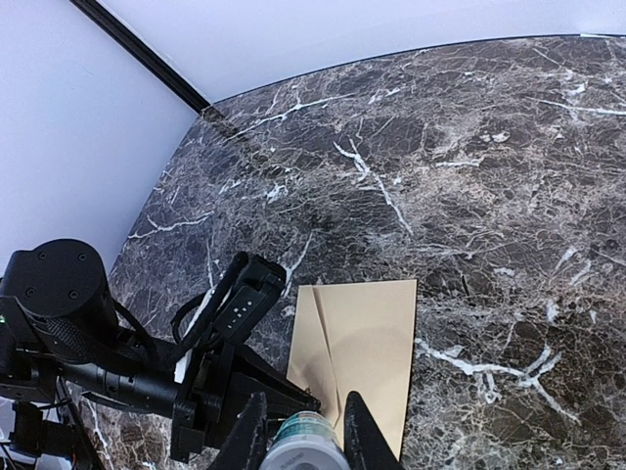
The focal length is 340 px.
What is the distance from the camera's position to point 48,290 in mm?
143

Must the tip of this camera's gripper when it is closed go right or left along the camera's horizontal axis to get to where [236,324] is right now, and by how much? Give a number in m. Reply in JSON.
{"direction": "left", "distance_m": 0.040}

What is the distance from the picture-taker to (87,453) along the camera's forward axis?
37.5 cm

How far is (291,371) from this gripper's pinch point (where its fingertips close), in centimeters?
19.1

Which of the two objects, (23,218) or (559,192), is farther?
(23,218)

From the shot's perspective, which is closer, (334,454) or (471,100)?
(334,454)

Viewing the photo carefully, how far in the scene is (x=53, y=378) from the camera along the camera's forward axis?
18.6cm

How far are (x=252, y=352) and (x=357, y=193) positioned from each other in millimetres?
184

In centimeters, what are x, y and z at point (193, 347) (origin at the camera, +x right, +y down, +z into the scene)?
(-7.0, 7.0, 19.7)

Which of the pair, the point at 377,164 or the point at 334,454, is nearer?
the point at 334,454

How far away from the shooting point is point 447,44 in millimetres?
391

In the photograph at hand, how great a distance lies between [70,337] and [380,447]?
0.553 ft

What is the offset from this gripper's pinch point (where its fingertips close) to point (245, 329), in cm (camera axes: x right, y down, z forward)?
(-3.4, 0.3, 9.7)

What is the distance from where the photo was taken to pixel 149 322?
17.31 inches

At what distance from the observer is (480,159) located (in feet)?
0.87

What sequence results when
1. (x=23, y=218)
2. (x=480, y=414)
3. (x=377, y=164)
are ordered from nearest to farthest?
(x=480, y=414)
(x=377, y=164)
(x=23, y=218)

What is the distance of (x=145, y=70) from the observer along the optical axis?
66.4 centimetres

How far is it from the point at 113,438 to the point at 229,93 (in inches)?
28.16

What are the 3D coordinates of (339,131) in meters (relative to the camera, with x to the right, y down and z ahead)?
(0.044, -0.127, 0.395)

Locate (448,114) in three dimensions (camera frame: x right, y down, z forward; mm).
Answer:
(150, -126, 311)

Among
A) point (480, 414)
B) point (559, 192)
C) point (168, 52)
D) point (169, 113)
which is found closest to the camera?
point (480, 414)

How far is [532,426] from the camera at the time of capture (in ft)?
0.50

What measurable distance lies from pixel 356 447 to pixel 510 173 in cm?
26.1

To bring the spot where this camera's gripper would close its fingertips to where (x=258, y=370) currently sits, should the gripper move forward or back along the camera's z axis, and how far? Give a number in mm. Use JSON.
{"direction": "forward", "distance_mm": 132}

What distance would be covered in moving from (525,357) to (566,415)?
0.164 feet

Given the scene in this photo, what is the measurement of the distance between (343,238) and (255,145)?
255 millimetres

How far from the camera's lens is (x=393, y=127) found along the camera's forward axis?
34.7cm
